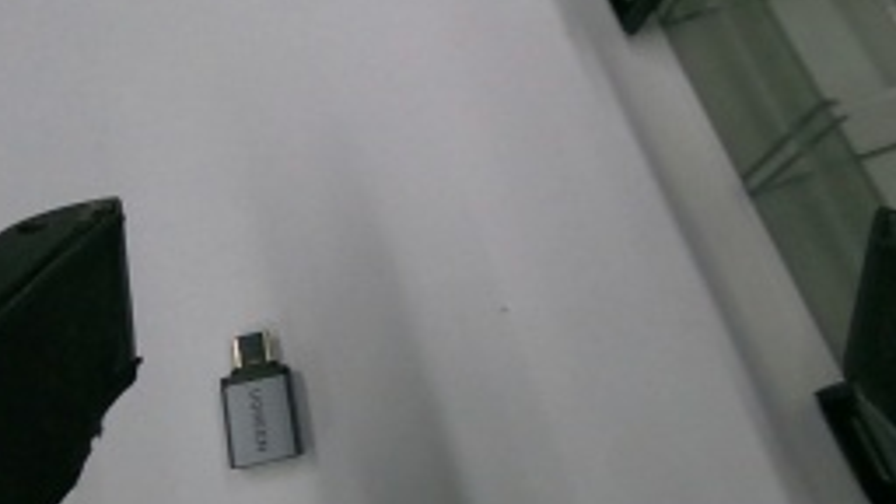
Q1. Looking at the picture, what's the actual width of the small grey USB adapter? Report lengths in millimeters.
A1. 13

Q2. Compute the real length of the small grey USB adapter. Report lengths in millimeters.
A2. 26

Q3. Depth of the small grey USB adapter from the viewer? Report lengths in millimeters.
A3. 153

